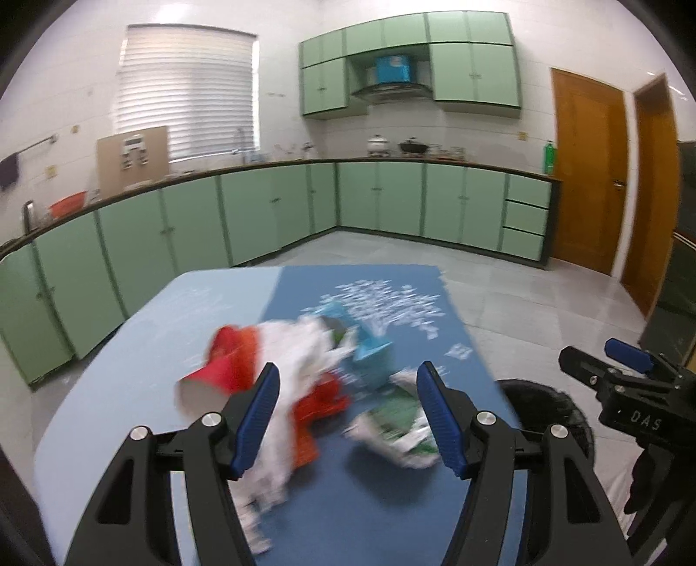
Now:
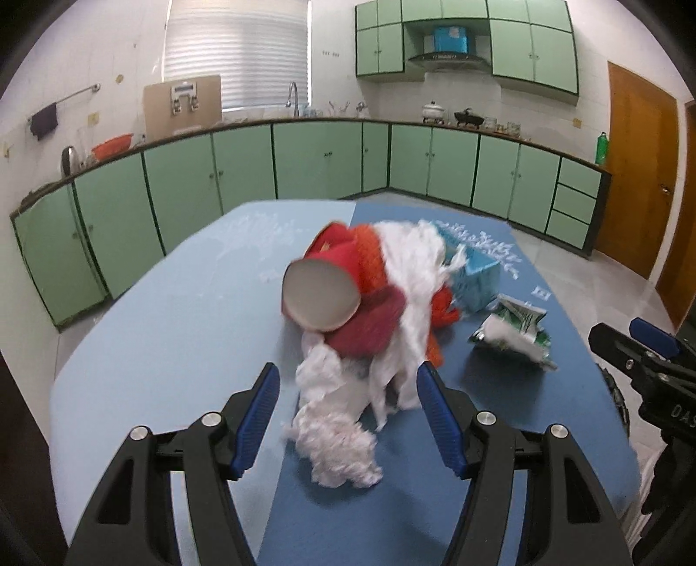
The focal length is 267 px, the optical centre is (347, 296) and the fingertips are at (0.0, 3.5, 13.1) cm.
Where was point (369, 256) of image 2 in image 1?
[248, 364]
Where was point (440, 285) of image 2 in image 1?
[307, 390]
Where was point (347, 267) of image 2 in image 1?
[225, 382]
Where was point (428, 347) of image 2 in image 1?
[294, 452]
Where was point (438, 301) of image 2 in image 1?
[308, 405]
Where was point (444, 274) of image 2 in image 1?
[314, 377]
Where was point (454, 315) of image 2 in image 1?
[342, 404]
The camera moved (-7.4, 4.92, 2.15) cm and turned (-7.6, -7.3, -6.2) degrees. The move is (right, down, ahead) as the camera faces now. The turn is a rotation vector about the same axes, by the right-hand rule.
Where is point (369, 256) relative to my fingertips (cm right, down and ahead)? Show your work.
Match in image 1: (248, 364)
Lens distortion: too large to triangulate
Estimated depth ≈ 18.8 cm
Right of the camera = (x - centre x) × depth / focal length = (369 - 347) × 18.8 / 267 = 1.5 cm
Down from the camera = (y - centre y) × depth / focal length = (256 - 296) × 18.8 / 267 = -2.8 cm
From the fingertips = (right, down, depth) - fingertips = (1.5, -2.8, 18.8) - (0.0, 3.5, 13.1) = (1.5, -6.3, 5.7) cm
If I closed now, would that point be between the fingertips? no
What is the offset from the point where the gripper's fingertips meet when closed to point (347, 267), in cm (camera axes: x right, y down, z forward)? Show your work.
Match in image 1: (225, 382)
Lens distortion: too large to triangulate
Estimated depth ≈ 16.8 cm
Right of the camera = (x - centre x) × depth / focal length = (347 - 347) × 16.8 / 267 = 0.0 cm
Down from the camera = (y - centre y) × depth / focal length = (267 - 296) × 16.8 / 267 = -1.8 cm
From the fingertips = (right, down, depth) - fingertips = (0.0, -1.8, 16.8) - (0.0, 3.5, 13.1) = (0.0, -5.3, 3.7) cm
If I closed now, would that point be between the fingertips? no
